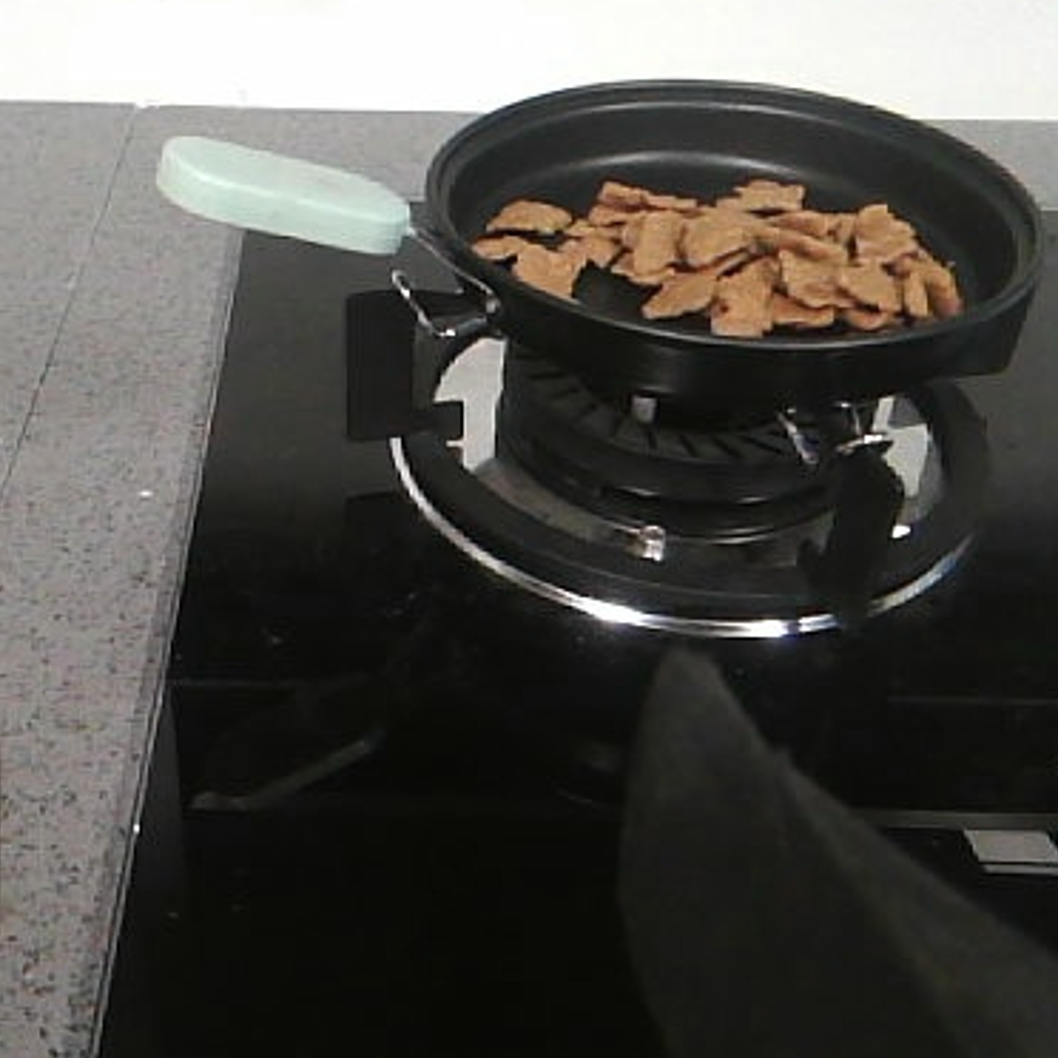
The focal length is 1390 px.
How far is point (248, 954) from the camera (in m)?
0.298
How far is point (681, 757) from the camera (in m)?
0.113
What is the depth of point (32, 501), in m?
0.424
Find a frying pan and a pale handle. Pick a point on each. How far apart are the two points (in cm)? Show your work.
Frying pan: at (692, 137), depth ≈ 45.6 cm
Pale handle: at (223, 180), depth ≈ 32.7 cm
Offset in the image plane ≈ 14.8 cm
Depth offset = 45.6 - 32.7 = 12.9 cm
Straight-line distance = √(offset in the image plane² + depth offset²) = √(14.8² + 12.9²) = 19.6 cm
